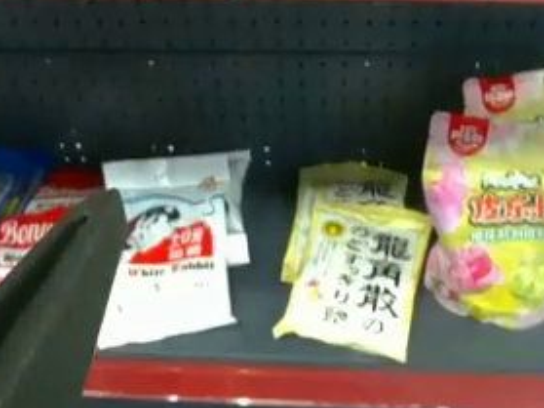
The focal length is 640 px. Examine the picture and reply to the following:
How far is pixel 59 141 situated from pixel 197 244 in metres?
0.279

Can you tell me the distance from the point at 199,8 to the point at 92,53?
0.465ft

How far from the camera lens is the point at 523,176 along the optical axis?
55.7cm

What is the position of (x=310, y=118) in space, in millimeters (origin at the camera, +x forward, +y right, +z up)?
(780, 49, 103)

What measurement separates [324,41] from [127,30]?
0.217 metres

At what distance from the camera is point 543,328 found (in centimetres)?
62.8

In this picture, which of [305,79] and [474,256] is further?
[305,79]

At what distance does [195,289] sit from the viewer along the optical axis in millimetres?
663

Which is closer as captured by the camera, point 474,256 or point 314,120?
point 474,256

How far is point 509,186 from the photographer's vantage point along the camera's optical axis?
1.850 ft

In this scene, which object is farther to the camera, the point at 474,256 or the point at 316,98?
the point at 316,98

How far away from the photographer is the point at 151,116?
80.4 cm

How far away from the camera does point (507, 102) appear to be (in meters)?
0.606

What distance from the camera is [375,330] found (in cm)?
61.7

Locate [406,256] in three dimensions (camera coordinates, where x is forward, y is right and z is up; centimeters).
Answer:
(67.7, 14.5, -5.7)

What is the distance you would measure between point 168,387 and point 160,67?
36.0 centimetres

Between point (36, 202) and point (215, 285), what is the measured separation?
0.275 meters

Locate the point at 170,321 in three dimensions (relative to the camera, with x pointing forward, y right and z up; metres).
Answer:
(0.650, -0.101, -0.119)

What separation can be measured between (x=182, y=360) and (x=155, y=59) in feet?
1.124

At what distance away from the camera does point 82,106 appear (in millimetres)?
803

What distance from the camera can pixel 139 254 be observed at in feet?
2.237
